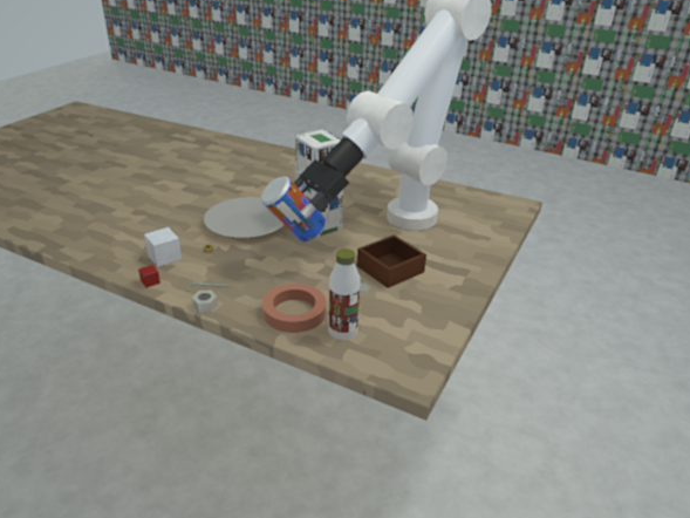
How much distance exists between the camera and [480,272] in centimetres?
117.3

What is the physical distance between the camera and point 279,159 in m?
1.628

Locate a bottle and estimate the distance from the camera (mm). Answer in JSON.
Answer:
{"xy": [343, 297], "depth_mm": 939}

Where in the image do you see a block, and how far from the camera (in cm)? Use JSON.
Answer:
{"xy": [163, 246], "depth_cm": 114.2}

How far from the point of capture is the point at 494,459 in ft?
5.809

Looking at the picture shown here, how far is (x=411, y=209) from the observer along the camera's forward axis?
1301mm

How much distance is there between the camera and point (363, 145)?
42.50 inches

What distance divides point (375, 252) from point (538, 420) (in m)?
1.052

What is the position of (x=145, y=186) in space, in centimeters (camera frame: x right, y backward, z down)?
(-50.8, -146.6, -18.4)

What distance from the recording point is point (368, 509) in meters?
1.610

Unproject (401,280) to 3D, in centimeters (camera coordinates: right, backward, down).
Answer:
(10.7, -113.2, 4.1)

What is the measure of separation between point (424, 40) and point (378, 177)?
0.473 m

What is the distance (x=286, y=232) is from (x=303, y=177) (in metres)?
0.195

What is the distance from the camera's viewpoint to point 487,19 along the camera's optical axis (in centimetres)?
115.8

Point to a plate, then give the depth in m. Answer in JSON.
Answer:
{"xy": [241, 218], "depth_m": 1.327}

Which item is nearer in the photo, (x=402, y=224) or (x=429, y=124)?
(x=429, y=124)

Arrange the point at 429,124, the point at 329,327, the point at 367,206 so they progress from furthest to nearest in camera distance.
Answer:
1. the point at 367,206
2. the point at 429,124
3. the point at 329,327

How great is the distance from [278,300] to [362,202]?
0.450 m

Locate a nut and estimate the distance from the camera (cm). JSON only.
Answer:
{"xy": [204, 301], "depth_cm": 102.9}

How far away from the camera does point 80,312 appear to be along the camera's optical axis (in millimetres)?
2294

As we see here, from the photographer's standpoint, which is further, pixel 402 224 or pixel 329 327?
pixel 402 224
